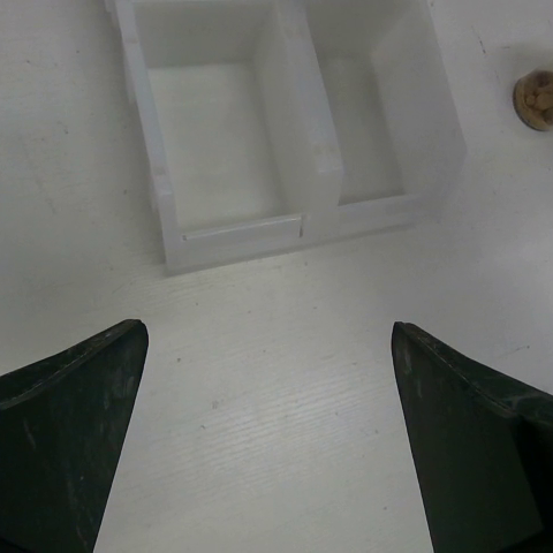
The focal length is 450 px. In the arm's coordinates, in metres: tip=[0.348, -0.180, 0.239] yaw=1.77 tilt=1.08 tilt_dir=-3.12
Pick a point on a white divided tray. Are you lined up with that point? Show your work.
White divided tray: pixel (300, 120)
Spot straight below the gripper: (189, 346)
Gap right in the picture ~ 0.063 m
Gap up in the picture ~ 0.162 m
Picture right, in the arm's axes = (cos(yaw), sin(yaw)) = (cos(1.77), sin(1.77)) = (-0.198, 0.980)
Picture up, in the arm's axes = (-sin(yaw), cos(yaw)) = (-0.980, -0.198)
Move = gap right * picture right + gap up * picture up = 0.063 * (-0.198, 0.980) + 0.162 * (-0.980, -0.198) = (-0.171, 0.030) m
Target = tip + move = (0.348, -0.180) + (-0.171, 0.030) = (0.177, -0.150) m
Length of the move = sqrt((-0.171)**2 + 0.030**2) = 0.174 m
Lined up (within 0.02 m)? 0.174 >= 0.02, so no
